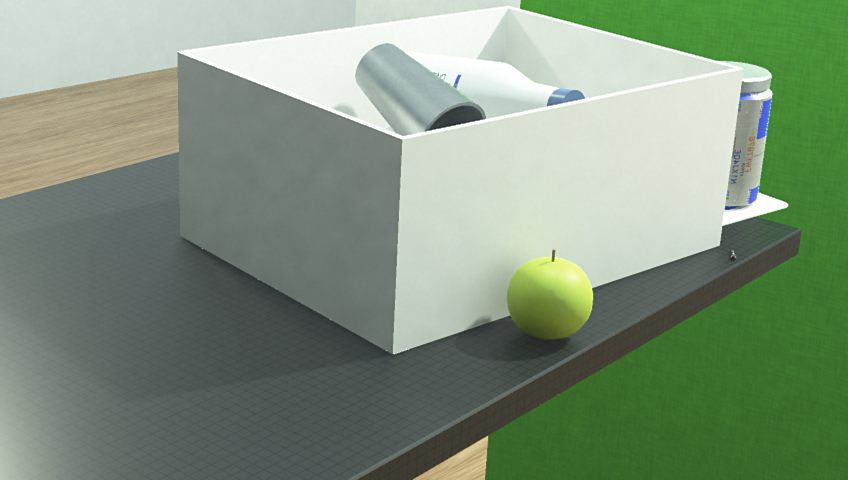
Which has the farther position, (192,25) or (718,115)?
(192,25)

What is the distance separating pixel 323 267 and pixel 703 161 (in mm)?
372

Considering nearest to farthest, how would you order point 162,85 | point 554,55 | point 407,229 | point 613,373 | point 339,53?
point 407,229, point 339,53, point 554,55, point 613,373, point 162,85

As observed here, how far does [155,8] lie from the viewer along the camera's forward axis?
16.080ft

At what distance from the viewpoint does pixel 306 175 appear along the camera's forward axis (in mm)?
1085

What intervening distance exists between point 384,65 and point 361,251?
19.3cm

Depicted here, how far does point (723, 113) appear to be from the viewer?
123.7 centimetres

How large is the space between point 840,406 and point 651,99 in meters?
0.77

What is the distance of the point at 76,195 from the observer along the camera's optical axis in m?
1.34

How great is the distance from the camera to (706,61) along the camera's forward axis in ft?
4.14

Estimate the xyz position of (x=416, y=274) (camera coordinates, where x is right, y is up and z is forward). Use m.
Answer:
(-0.006, -0.026, 1.038)

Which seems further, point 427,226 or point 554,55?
point 554,55

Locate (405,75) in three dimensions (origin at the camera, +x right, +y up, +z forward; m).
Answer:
(-0.015, 0.136, 1.148)

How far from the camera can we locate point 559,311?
105.4cm

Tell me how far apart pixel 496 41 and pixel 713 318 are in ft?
1.98

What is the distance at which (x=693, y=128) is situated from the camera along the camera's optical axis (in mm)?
1214

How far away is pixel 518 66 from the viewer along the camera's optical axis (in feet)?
4.74

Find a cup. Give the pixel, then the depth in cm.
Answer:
[411,93], 113.3 cm
